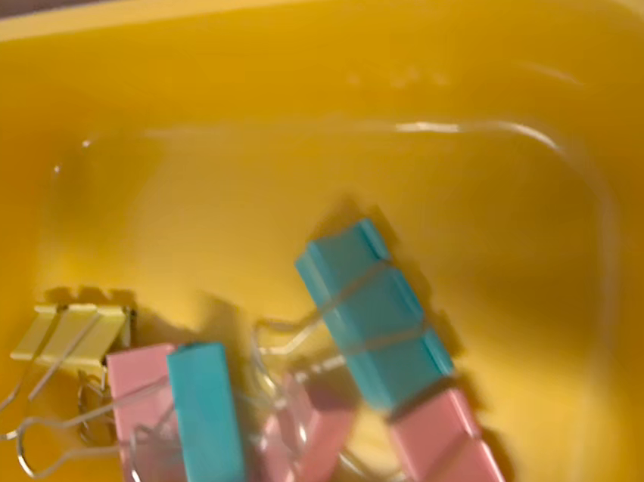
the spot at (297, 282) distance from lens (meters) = 0.18
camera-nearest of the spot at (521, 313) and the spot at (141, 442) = spot at (521, 313)
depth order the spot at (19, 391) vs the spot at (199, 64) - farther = spot at (19, 391)
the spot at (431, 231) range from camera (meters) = 0.17
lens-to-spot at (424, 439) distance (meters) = 0.16
